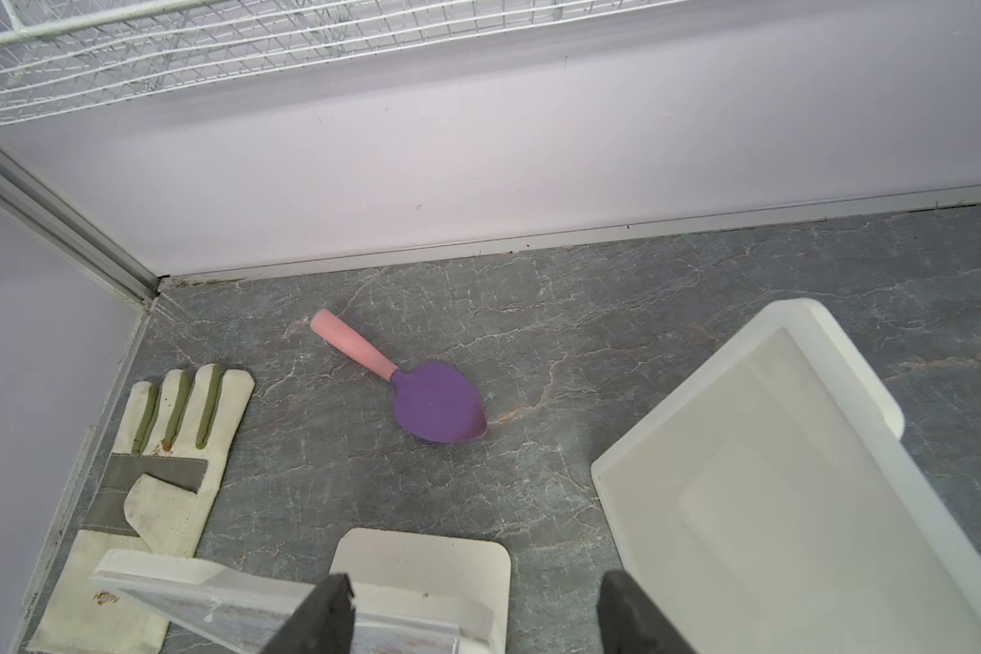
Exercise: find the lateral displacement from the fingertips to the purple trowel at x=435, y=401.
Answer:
left 2.8 centimetres
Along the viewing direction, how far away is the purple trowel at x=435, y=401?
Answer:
40.2 centimetres
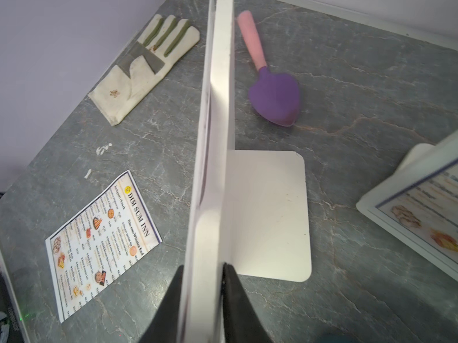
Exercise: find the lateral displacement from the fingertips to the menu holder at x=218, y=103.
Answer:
right 0.6 centimetres
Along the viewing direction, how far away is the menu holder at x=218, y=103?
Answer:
8.0 centimetres
